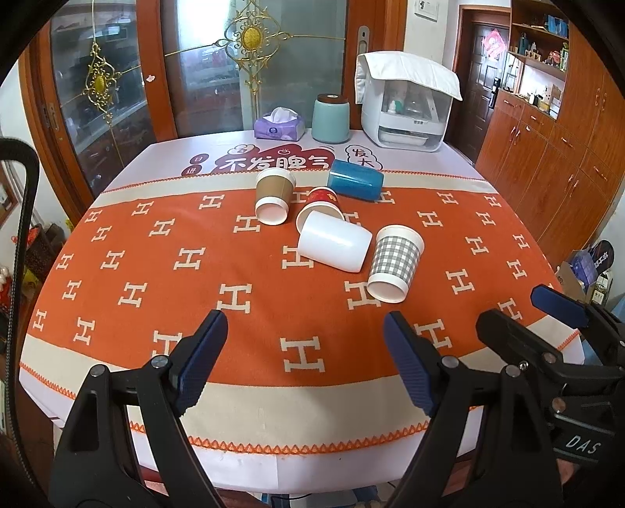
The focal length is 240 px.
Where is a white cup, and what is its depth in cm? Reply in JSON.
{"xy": [335, 246], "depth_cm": 32.6}
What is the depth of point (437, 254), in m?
0.373
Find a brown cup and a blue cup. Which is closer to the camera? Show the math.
Brown cup: pixel (274, 191), depth ≈ 38.2 cm
Blue cup: pixel (355, 184), depth ≈ 43.9 cm
Depths: 38.2 < 43.9
Closer to the camera: brown cup
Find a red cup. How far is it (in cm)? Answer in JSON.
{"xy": [321, 203], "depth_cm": 34.7}
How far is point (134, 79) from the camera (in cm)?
127.5
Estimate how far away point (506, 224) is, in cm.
44.0
